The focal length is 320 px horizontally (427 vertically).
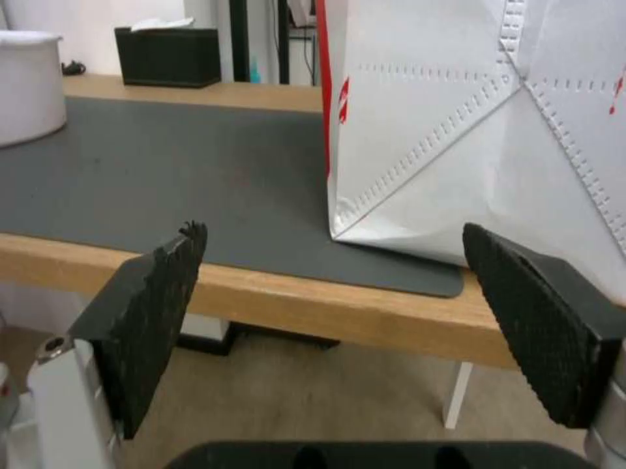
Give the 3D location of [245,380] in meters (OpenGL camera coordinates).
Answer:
(-0.249, -0.405, -1.161)

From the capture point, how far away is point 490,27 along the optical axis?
0.196 meters

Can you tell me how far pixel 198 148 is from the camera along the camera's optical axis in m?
0.443

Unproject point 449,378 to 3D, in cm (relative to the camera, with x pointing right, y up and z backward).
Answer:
(50.6, -40.9, -117.5)

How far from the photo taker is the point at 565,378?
3.19 inches

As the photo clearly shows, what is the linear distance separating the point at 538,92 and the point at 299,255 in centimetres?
18.7

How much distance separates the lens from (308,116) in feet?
1.852

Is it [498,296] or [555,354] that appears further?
[498,296]

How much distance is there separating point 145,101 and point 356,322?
59.5 centimetres

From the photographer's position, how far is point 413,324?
0.235 m

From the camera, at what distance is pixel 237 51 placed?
976 millimetres

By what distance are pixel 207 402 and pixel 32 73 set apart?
2.999 feet

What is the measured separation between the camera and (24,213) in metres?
0.305

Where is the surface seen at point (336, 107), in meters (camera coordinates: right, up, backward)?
(0.018, 0.076, -0.258)

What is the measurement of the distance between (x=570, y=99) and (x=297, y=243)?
204 mm

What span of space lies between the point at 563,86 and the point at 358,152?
0.131m

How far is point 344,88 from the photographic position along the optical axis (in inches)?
9.55

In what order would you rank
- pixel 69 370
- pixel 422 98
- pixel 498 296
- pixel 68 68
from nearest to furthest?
pixel 69 370
pixel 498 296
pixel 422 98
pixel 68 68

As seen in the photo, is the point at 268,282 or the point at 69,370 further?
the point at 268,282

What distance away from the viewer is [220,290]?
0.828 ft

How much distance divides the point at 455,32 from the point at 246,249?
0.648 feet

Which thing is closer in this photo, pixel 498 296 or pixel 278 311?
pixel 498 296

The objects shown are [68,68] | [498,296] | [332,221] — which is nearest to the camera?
[498,296]
